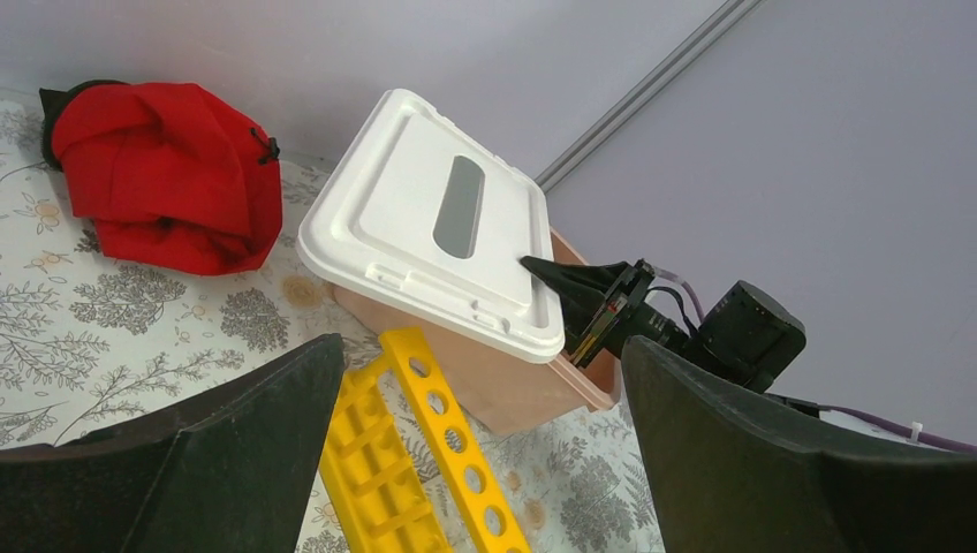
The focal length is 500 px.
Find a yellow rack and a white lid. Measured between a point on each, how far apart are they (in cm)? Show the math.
Yellow rack: pixel (381, 504), depth ≈ 38.8 cm
White lid: pixel (425, 198), depth ≈ 41.0 cm
Difference across the image ≈ 24.6 cm
Depth difference = 41.0 − 38.8 = 2.2 cm
Distance = √(difference across the image² + depth difference²) = √(24.6² + 2.2²) = 24.7 cm
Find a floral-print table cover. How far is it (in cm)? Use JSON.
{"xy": [127, 334], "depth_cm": 34.4}
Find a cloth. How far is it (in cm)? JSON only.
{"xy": [167, 160], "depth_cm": 38.5}
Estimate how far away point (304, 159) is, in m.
0.593
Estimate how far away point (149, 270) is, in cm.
38.1
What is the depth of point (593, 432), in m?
0.681
